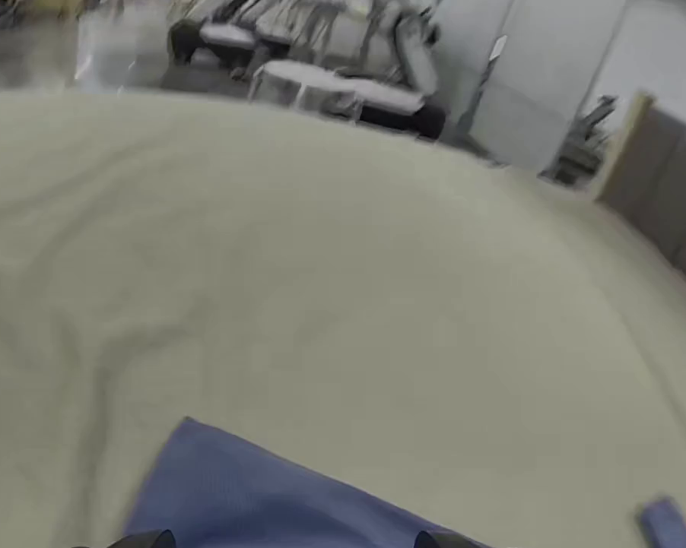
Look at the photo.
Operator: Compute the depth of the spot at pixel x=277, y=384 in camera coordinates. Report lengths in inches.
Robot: 9.1
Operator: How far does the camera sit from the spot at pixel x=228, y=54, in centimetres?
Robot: 318.1
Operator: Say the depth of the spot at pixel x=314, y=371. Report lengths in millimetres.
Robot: 247
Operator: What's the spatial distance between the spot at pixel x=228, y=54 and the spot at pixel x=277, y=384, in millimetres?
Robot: 3594
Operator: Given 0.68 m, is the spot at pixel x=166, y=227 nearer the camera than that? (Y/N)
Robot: Y
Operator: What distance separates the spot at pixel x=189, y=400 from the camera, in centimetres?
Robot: 20.2
